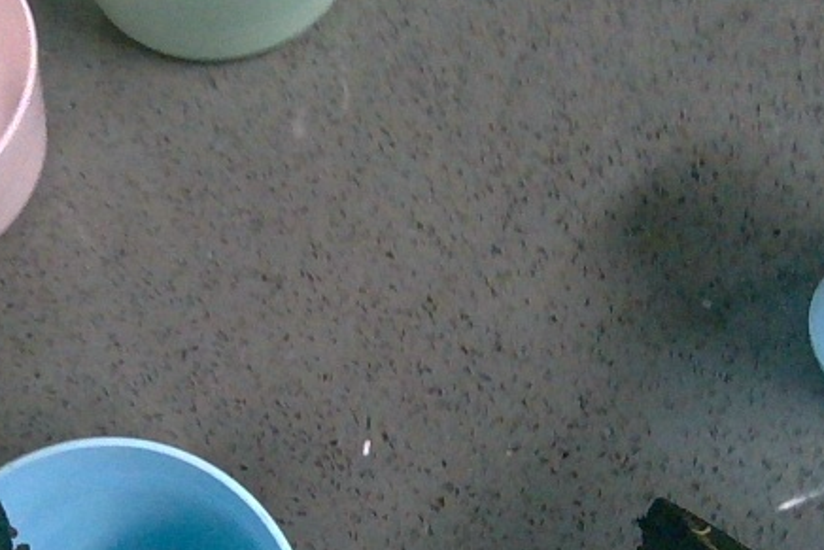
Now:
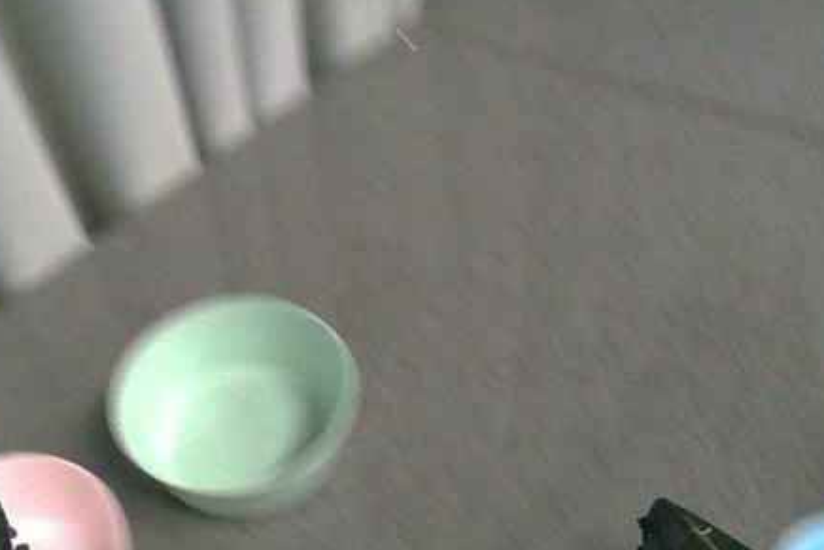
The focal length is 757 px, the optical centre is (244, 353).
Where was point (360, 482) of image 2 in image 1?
[371, 30]
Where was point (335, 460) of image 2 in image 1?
out of view
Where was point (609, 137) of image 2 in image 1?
out of view
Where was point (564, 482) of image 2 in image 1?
[646, 54]
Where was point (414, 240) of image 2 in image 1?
out of view
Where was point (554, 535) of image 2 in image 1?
[623, 117]
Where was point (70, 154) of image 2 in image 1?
out of view
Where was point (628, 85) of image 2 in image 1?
out of view
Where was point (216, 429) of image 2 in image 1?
out of view
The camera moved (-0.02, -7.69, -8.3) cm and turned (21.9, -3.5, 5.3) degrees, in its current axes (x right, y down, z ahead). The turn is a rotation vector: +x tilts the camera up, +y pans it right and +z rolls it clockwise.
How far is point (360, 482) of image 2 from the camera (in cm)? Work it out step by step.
Match in image 1: (371, 30)
Lens distortion: small
With the camera's turn undone = (371, 30) rotated by (-21.9, 3.5, -5.3) degrees = (391, 324)
Parallax in y = 324 - 482 = -158 px
Pixels from centre = 324 - 353 = -29 px
Depth = (focal length · move down - pixels from centre · move ahead) / parallax = (757 · (-7.69) - (-29) · (-8.3)) / (-158) = (-5821.33 - 240.7) / (-158) = -6062.03 / (-158) = 38.4 cm
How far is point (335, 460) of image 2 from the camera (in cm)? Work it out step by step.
Match in image 1: out of view, so can't triangulate
Estimated depth ≈ 38.4 cm
